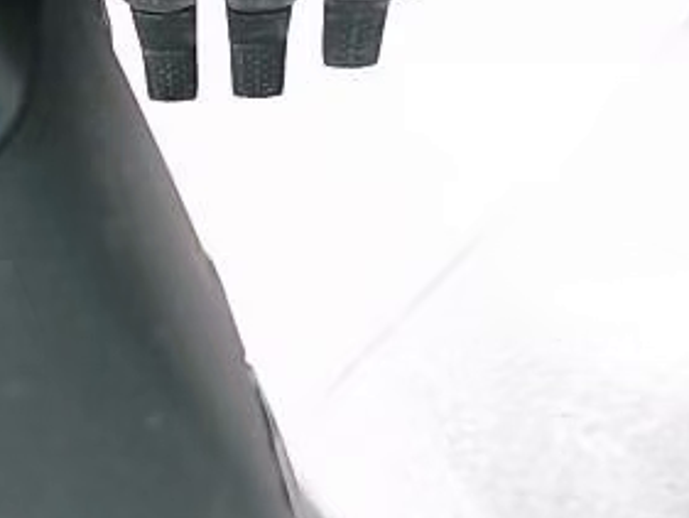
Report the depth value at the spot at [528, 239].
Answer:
Maybe 60 centimeters.
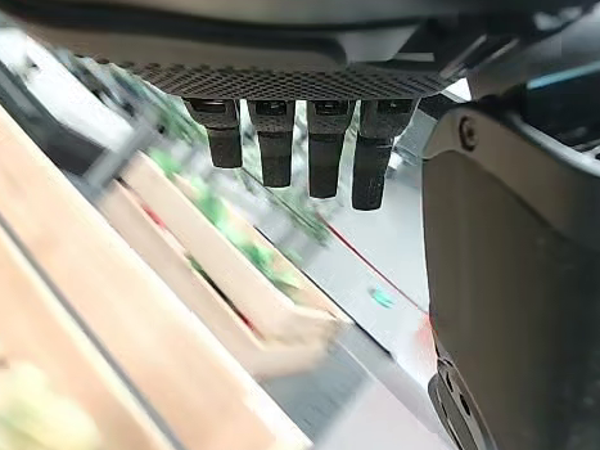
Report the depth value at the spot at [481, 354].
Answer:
Maybe 7 centimeters.
